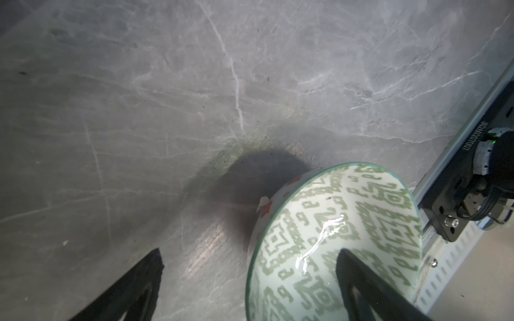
The bowl @ (333, 222) lies roughly 0.089 metres from the fingertips.
